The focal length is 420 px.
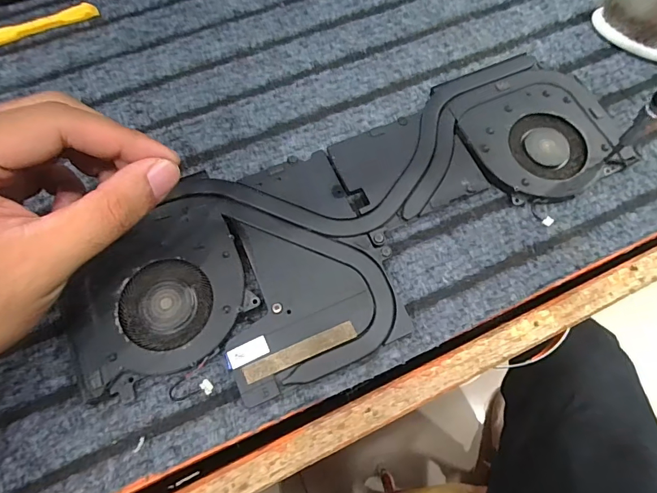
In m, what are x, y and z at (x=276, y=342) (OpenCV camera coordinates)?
(-0.027, 0.050, 0.221)

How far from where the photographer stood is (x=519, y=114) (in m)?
0.273

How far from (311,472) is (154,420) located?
0.771 metres

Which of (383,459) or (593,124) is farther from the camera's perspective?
(383,459)

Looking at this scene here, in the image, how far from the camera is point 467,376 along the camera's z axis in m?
0.229

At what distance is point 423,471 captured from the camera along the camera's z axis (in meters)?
0.897

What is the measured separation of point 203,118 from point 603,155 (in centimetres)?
25.8

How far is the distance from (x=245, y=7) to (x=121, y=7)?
0.093 meters

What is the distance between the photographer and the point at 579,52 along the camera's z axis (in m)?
0.305

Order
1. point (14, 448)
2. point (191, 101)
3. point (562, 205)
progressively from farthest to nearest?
1. point (191, 101)
2. point (562, 205)
3. point (14, 448)

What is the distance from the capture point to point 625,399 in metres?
0.446

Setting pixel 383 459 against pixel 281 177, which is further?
pixel 383 459

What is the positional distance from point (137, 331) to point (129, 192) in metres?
0.086

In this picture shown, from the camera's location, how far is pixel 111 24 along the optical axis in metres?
0.310

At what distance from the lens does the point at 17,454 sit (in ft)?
0.693

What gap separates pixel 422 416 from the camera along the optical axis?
0.928 metres

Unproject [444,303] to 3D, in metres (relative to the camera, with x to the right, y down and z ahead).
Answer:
(0.066, 0.032, 0.239)

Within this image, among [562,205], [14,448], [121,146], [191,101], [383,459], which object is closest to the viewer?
[121,146]

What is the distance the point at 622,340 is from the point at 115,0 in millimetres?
1144

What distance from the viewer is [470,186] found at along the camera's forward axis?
9.91 inches

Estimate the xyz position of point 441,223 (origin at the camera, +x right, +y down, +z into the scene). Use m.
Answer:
(0.069, -0.014, 0.256)

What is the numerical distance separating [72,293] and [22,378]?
5.1cm

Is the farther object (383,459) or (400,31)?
(383,459)
